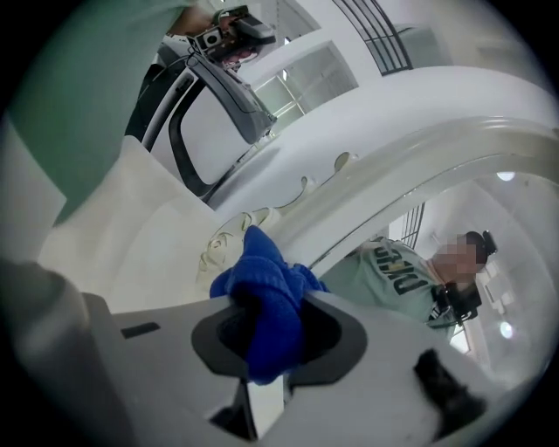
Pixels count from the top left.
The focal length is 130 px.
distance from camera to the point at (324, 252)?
4.7 in
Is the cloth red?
No, it's blue.
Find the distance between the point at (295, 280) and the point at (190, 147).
22.7 in
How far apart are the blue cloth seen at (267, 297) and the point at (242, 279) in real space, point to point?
0.8 in
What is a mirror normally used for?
It is used for seeing your own reflection.
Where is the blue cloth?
The blue cloth is between the gripper's jaws.
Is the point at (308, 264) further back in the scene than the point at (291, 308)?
Yes
